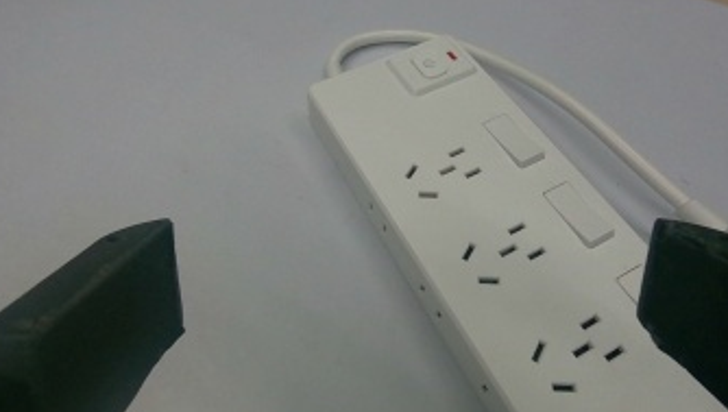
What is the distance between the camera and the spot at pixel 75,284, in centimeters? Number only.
6.7
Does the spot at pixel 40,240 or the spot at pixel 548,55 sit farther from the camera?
spot at pixel 548,55
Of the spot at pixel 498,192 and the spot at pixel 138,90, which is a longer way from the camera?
spot at pixel 138,90
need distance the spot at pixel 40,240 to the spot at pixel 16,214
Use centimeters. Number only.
2.2
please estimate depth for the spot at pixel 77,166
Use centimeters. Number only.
24.1
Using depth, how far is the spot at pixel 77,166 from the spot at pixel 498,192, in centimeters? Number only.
20.8
